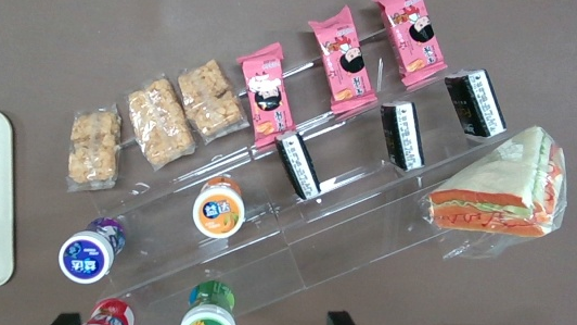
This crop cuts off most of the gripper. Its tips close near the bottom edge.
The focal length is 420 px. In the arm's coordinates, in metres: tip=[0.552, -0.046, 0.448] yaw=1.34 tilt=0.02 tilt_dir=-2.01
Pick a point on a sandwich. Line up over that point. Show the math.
Sandwich: at (508, 192)
Spot straight below the gripper: (233, 187)
Gap right in the image: about 0.245 m
Gap up in the image: about 0.003 m
Image right, in the arm's axes = (cos(yaw), sin(yaw)) = (cos(1.34), sin(1.34)) = (0.229, 0.973)
Image up, in the arm's axes = (-sin(yaw), cos(yaw)) = (-0.973, 0.229)
Move = gap right * image right + gap up * image up = 0.245 * (0.229, 0.973) + 0.003 * (-0.973, 0.229) = (0.053, 0.239) m
Target = tip + move = (0.552, -0.046) + (0.053, 0.239) = (0.605, 0.193) m
Distance to move = sqrt(0.053^2 + 0.239^2) = 0.245 m
Already lined up (within 0.02 m)? 0.245 >= 0.02, so no
